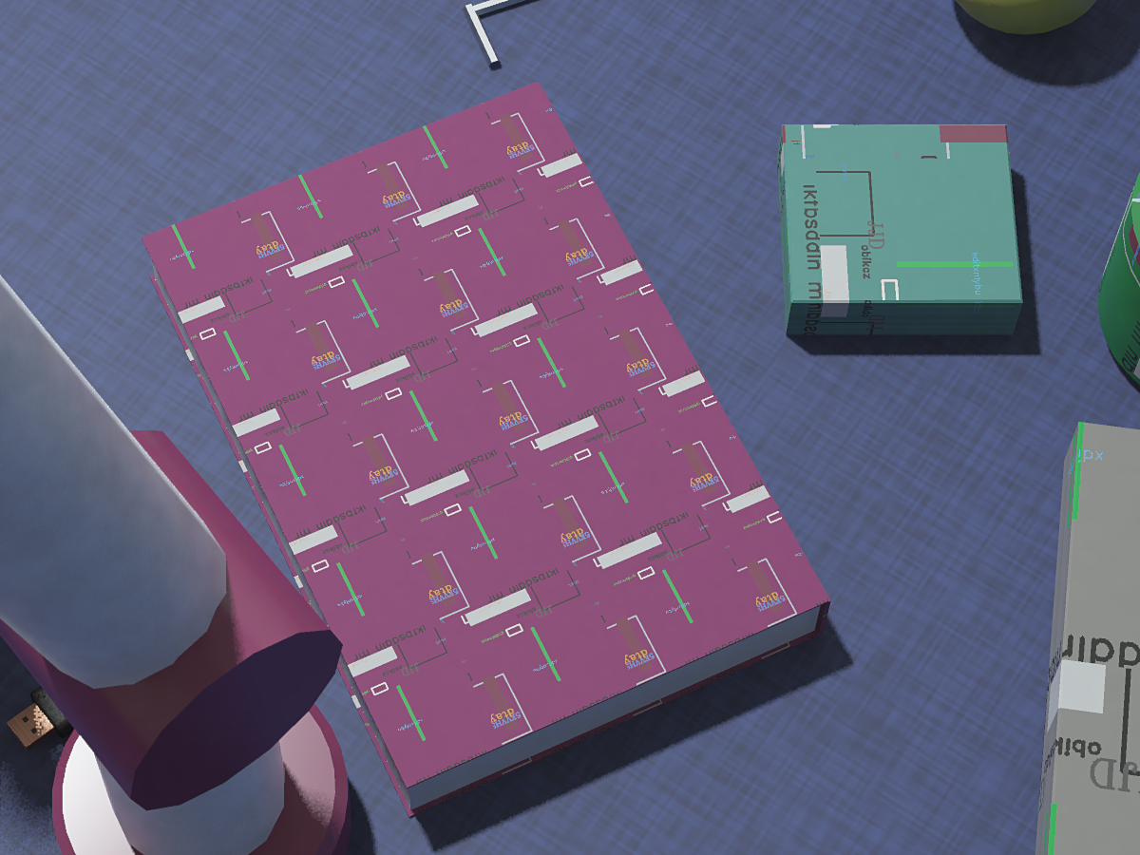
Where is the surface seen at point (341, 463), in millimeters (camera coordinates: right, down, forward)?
(-80, 13, 1070)

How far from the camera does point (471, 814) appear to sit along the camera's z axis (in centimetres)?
104.4

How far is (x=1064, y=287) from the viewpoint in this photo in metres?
1.142

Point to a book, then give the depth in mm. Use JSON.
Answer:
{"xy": [482, 445], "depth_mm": 1074}

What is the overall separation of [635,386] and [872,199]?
4.73 inches

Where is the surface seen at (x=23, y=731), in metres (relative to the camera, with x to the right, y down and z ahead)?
(-0.188, 0.105, 1.046)

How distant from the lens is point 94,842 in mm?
1000

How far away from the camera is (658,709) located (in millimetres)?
1063

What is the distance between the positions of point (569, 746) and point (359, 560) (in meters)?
0.097

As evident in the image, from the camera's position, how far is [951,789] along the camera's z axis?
105.1 cm

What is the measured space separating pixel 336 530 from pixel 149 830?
0.141 m

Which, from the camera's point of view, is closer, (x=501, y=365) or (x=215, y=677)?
(x=215, y=677)

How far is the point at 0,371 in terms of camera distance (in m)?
0.663

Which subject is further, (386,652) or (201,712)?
(386,652)

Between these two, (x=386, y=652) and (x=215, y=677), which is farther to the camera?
(x=386, y=652)

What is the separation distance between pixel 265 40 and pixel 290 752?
0.311 metres

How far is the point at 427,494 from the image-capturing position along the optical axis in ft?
3.494

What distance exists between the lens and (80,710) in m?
0.854
